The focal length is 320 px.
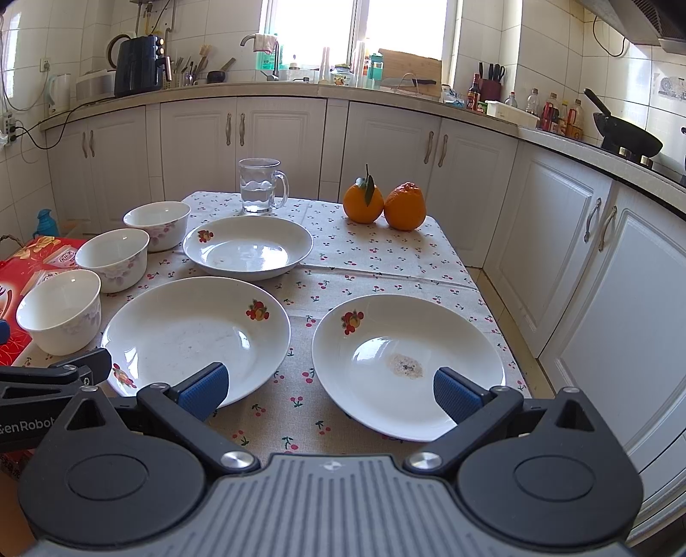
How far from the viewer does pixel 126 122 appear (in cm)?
110.6

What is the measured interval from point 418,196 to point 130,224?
0.49 m

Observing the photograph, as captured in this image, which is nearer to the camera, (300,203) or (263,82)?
(300,203)

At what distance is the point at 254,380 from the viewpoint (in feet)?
0.82

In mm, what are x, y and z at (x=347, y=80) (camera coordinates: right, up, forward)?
(72, 1093, 1368)

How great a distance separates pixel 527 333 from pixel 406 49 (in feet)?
5.26

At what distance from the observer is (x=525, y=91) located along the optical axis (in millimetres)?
1148

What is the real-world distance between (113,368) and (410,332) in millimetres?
295

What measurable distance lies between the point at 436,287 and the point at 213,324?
0.30 m

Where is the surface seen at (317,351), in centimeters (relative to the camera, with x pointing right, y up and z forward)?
(-1.3, -4.9, 27.0)

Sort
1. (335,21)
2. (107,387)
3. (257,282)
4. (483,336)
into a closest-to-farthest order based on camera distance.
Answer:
(107,387)
(483,336)
(257,282)
(335,21)

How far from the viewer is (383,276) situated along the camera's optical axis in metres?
0.45

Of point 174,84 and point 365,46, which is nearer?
point 174,84

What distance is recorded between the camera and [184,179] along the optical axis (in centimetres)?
129.0

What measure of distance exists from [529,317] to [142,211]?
1.24 metres

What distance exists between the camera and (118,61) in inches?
36.76

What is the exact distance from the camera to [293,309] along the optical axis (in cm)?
36.2

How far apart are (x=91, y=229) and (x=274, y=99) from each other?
4.174 ft

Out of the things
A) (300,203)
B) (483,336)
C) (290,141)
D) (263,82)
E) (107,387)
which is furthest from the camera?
(290,141)

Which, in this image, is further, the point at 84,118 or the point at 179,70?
the point at 179,70

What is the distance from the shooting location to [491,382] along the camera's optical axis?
0.26 m

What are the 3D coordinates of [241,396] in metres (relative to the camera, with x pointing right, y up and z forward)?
(-0.066, -0.074, 0.215)

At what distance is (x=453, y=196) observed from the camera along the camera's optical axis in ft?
4.26
